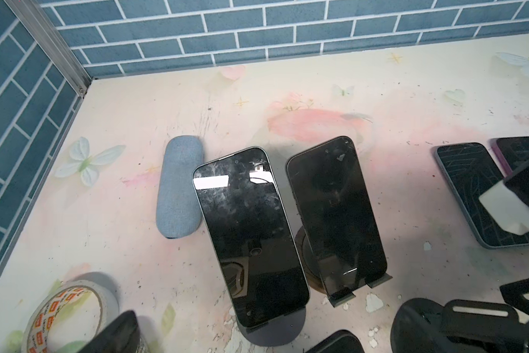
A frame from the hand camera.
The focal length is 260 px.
Which is closer to the gripper's fingertips, the tape roll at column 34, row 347 or the dark-based phone stand at column 280, row 330?
=> the dark-based phone stand
Right or left — which way should the gripper go to back away from the dark phone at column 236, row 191?
=> right
Down or up: in the picture, where is the tape roll compared with the dark phone?
=> down
